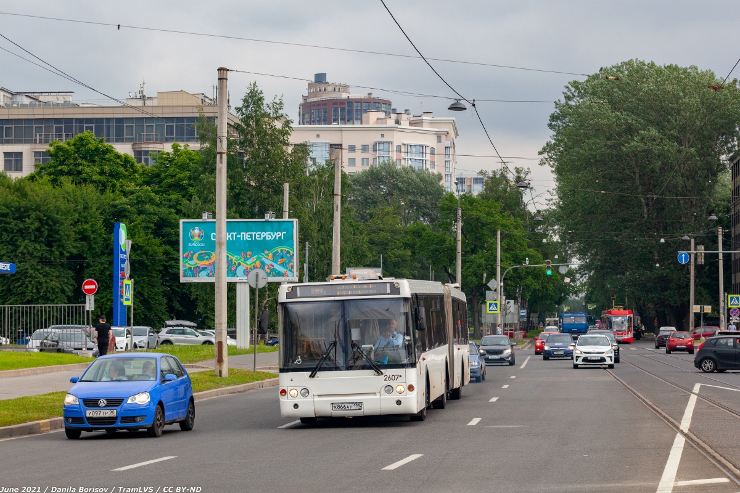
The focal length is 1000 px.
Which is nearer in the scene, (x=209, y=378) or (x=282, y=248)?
(x=209, y=378)

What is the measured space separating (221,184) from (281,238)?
66.0 ft

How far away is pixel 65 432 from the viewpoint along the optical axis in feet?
54.2

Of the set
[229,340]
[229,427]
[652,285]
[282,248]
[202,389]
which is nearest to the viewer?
[229,427]

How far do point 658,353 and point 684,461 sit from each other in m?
51.1

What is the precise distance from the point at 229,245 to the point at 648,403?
29.6 m

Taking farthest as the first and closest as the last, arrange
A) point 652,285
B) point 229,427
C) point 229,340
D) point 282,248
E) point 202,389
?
point 652,285 → point 229,340 → point 282,248 → point 202,389 → point 229,427

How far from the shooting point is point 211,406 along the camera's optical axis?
23.0 m

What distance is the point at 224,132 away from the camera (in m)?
27.9

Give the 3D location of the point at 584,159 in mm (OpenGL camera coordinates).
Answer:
(15160, 6173, -70938)

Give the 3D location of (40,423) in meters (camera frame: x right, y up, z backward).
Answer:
(-5.72, -3.07, -17.41)

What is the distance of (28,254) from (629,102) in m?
41.0

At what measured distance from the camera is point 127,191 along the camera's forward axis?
7131 centimetres

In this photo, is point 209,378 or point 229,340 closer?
point 209,378

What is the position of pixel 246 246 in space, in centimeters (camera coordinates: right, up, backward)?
(-589, -1, -4797)

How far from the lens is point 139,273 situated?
6606 centimetres

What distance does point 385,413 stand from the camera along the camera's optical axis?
16.8 meters

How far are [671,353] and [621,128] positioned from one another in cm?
1689

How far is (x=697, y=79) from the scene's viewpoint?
69125 millimetres

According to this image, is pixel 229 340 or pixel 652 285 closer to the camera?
pixel 229 340

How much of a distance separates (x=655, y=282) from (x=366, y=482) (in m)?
69.1

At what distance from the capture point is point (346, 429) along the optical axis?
1692cm

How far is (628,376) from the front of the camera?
33.7 m
